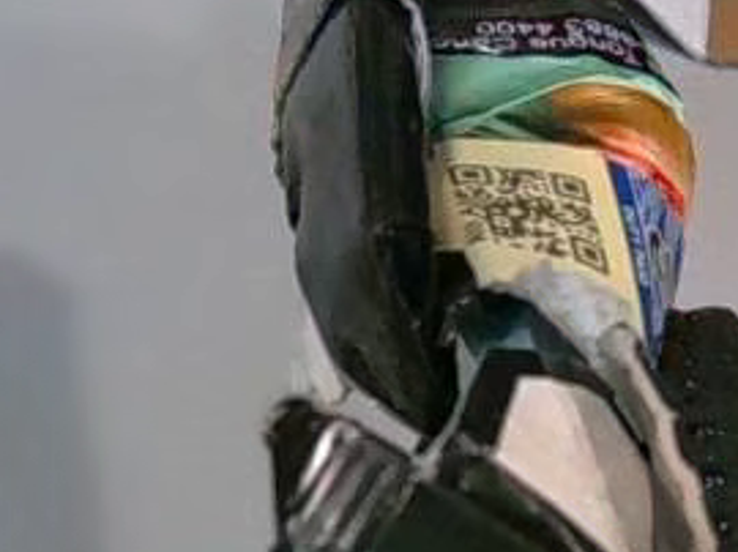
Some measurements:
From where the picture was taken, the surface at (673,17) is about 32.0 centimeters away.
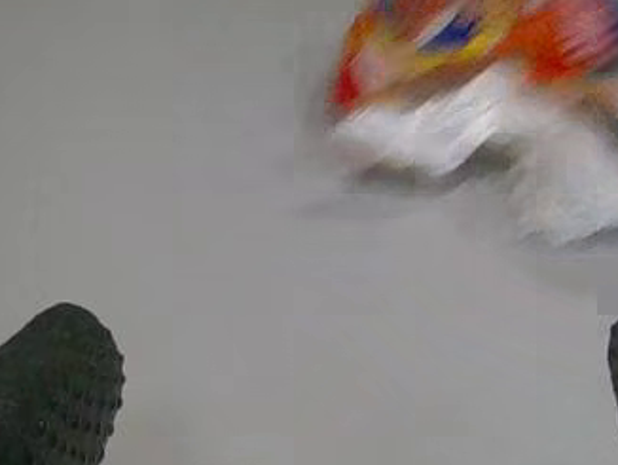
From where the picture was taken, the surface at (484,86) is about 30.1 centimeters away.
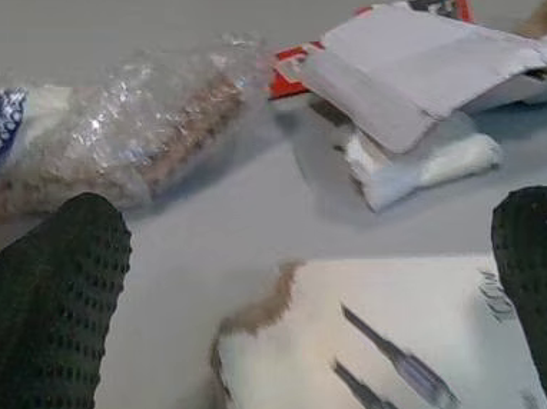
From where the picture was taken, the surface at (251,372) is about 16.3 centimeters away.
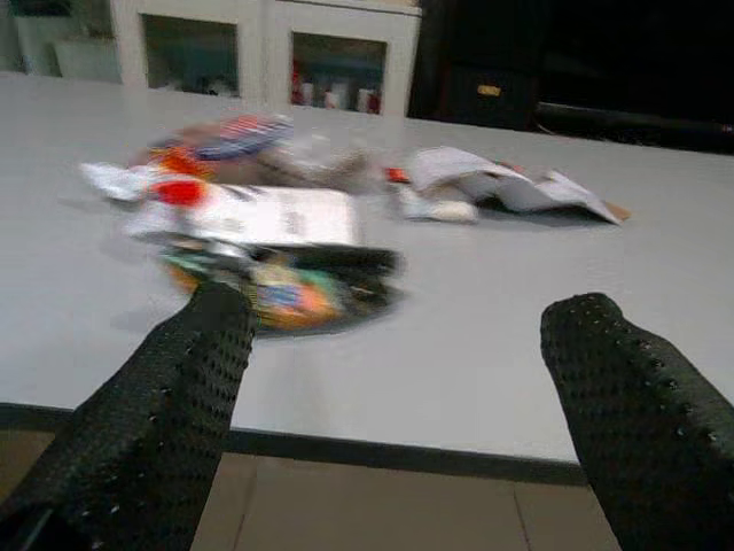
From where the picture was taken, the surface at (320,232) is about 31.9 centimeters away.
